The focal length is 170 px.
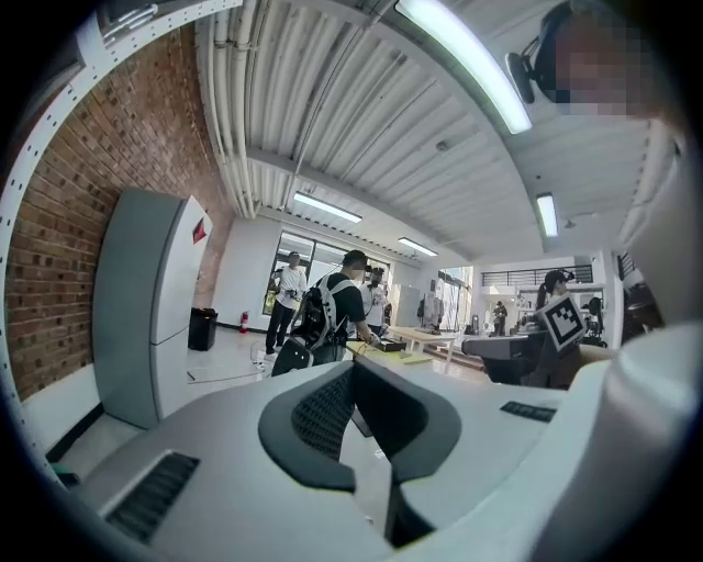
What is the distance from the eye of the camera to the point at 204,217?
86.5 centimetres

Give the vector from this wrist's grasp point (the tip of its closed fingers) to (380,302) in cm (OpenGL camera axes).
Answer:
(38.6, -28.8, -220.0)

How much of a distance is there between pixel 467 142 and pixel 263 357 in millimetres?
3765

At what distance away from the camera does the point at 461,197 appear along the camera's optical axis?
2066 mm

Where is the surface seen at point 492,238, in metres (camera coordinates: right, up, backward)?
(3.009, 0.855, -2.899)

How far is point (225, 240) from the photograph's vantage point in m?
2.946

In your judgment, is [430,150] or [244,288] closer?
[430,150]

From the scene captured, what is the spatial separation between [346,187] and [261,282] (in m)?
2.702

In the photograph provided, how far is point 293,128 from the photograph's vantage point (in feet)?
4.723

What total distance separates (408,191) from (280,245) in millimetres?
3073

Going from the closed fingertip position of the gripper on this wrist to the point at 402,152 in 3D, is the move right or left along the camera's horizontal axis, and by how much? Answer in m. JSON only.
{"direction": "right", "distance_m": 0.567}

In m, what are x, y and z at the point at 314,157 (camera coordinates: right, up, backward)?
(-0.500, 1.594, -1.871)

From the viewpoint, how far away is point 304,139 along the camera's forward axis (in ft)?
5.281

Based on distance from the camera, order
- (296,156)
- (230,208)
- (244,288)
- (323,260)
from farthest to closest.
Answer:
(323,260) → (244,288) → (230,208) → (296,156)

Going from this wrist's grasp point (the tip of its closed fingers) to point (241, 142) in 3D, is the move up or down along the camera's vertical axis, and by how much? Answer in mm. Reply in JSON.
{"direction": "up", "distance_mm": 1449}

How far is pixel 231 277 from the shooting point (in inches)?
121.65

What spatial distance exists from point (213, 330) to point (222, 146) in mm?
2492

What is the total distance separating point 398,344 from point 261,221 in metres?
3.758

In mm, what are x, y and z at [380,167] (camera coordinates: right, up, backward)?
(362, 1449, -1909)

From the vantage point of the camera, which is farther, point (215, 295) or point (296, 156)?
point (215, 295)

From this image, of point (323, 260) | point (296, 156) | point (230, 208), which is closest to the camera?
point (296, 156)

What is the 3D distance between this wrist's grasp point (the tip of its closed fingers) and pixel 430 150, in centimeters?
219.6

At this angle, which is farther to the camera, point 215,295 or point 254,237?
point 254,237

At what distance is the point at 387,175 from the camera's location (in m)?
2.029

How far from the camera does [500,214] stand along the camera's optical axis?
2.101 metres

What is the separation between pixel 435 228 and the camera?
10.411 feet

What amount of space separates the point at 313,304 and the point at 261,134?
7.031 feet
